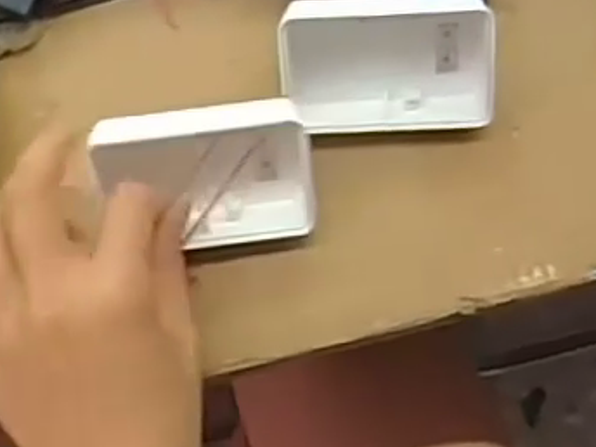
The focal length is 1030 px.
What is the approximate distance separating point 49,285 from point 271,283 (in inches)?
4.35

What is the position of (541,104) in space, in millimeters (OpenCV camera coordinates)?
(108, -53, 459)

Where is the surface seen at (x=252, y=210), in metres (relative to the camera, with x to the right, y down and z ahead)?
(-0.020, -0.006, 0.443)

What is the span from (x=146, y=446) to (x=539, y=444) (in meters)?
0.830

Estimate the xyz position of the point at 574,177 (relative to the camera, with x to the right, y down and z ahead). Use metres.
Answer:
(0.119, -0.020, 0.448)

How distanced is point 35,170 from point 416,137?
17.3cm

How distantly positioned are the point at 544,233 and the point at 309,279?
0.102 metres

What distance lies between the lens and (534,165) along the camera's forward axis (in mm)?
455

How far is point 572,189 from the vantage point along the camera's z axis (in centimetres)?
44.7

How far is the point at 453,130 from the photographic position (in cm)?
46.0

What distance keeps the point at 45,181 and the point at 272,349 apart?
121 millimetres

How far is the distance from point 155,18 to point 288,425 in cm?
24.8

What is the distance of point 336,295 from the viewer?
445 mm

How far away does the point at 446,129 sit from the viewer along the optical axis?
457 mm

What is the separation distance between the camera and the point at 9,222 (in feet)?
1.230

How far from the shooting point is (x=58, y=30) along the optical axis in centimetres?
49.0

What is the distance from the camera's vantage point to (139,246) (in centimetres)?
39.1

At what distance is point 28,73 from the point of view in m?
0.483
